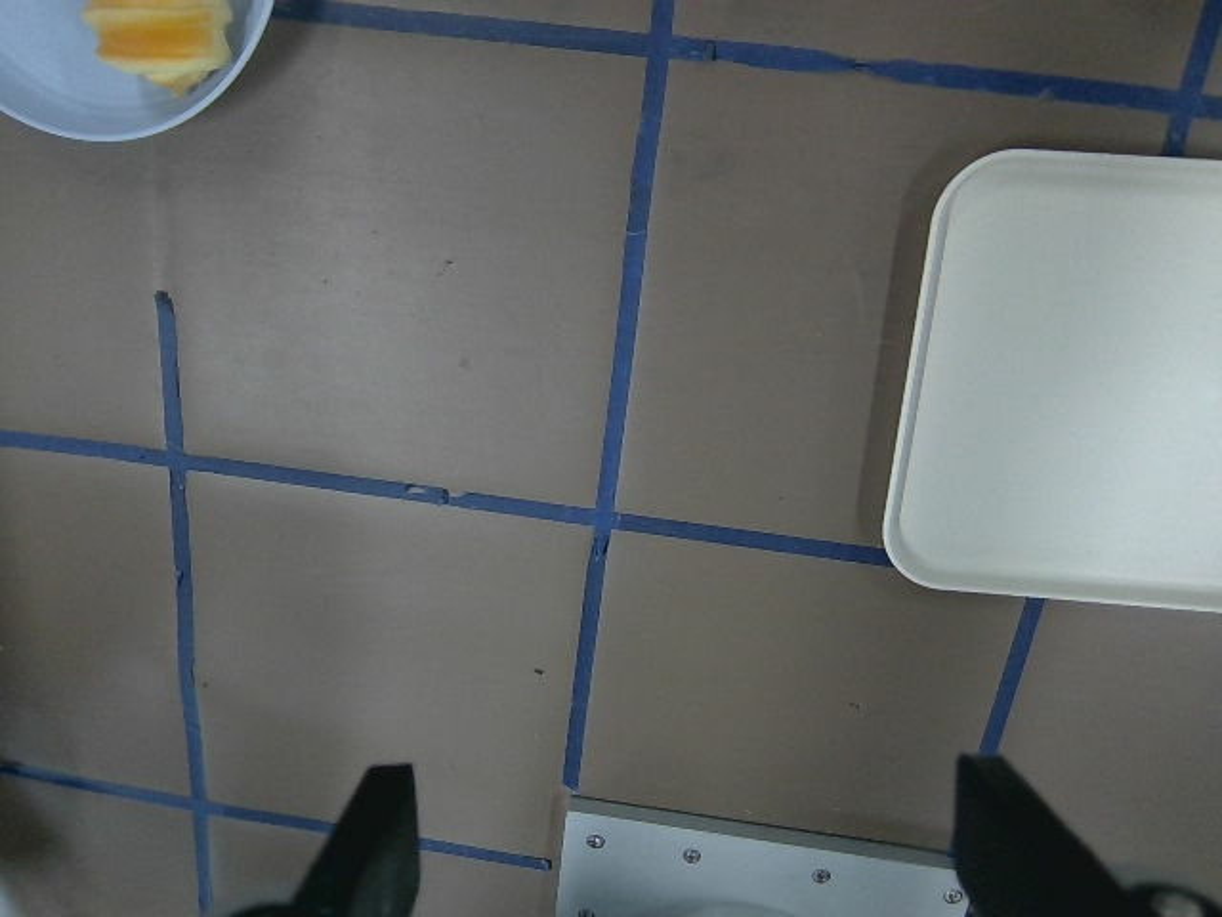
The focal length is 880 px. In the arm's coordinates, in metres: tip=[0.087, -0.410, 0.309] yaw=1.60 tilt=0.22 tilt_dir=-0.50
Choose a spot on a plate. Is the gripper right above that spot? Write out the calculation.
Plate: at (1058, 467)
Going straight down, the gripper lands at: (705, 402)
Gap right in the picture ≈ 0.180 m
Gap up in the picture ≈ -0.033 m
Picture right, in the arm's axes = (cos(yaw), sin(yaw)) = (cos(1.60), sin(1.60)) = (-0.029, 1.000)
Picture up, in the arm's axes = (-sin(yaw), cos(yaw)) = (-1.000, -0.029)
Move = gap right × picture right + gap up × picture up = 0.180 × (-0.029, 1.000) + (-0.033) × (-1.000, -0.029) = (0.028, 0.181) m
Target = tip + move = (0.087, -0.410) + (0.028, 0.181) = (0.115, -0.229) m
Distance to move = √(0.028² + 0.181²) = 0.183 m
Lined up (within 0.02 m)? 0.183 ≥ 0.02, so no
